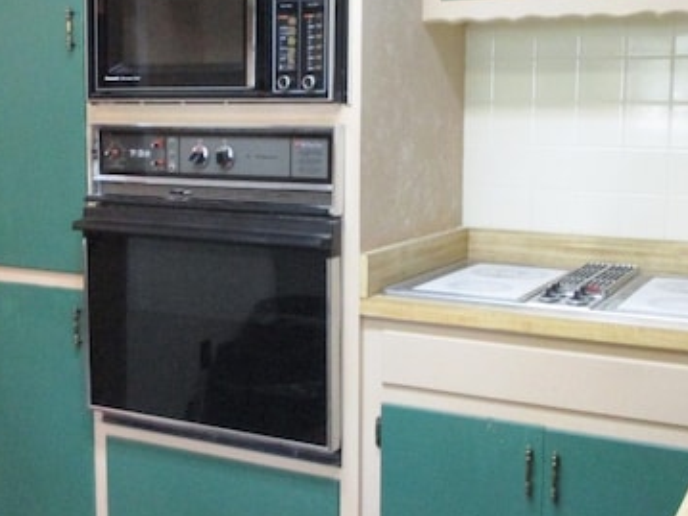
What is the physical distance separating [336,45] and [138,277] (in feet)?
2.28

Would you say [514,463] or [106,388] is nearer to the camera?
[514,463]

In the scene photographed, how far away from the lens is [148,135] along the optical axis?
2220 mm

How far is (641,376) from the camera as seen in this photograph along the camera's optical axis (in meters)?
1.83

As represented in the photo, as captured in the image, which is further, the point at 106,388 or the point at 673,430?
the point at 106,388

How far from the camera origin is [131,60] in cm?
222

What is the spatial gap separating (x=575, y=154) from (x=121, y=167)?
1089 mm

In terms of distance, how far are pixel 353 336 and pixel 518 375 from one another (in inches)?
13.6

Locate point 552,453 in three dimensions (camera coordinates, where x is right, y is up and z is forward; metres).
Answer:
(0.39, -0.37, 1.92)

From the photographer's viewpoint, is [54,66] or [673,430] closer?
[673,430]

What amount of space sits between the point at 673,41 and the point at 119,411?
1.53 m

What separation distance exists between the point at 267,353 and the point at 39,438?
0.75m

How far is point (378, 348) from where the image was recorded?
6.77ft

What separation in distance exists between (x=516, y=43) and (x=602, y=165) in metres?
0.37

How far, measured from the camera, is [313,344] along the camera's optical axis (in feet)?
6.77

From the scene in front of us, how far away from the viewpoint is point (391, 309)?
2.03 m

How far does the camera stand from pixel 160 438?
2.30 meters

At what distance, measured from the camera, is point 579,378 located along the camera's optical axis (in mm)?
1878

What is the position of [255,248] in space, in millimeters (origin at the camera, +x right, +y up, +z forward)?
(-184, 20, 2080)

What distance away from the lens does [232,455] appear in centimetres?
221

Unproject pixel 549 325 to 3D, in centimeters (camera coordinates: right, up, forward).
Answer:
(38, -12, 188)
